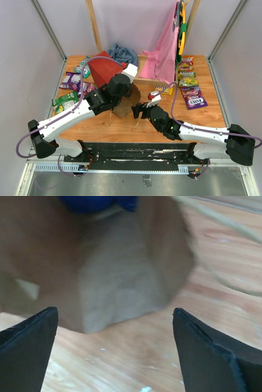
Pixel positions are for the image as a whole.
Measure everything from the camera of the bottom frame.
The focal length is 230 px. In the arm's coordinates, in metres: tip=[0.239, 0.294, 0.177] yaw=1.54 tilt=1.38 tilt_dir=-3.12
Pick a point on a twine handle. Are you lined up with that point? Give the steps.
Twine handle: at (246, 260)
Spot straight below the gripper: (154, 361)
Gap right in the image ≈ 0.134 m
Gap up in the image ≈ 0.124 m
Image right, in the arm's axes = (cos(yaw), sin(yaw)) = (cos(1.54), sin(1.54)) = (0.031, 1.000)
Image up, in the arm's axes = (-sin(yaw), cos(yaw)) = (-1.000, 0.031)
Move = gap right × image right + gap up × image up = 0.134 × (0.031, 1.000) + 0.124 × (-1.000, 0.031) = (-0.120, 0.138) m
Goal = tip + move = (0.239, 0.294) + (-0.120, 0.138) = (0.119, 0.432) m
Length of the move = √((-0.120)² + 0.138²) = 0.183 m
Lined up (within 0.02 m)? 0.183 ≥ 0.02, so no
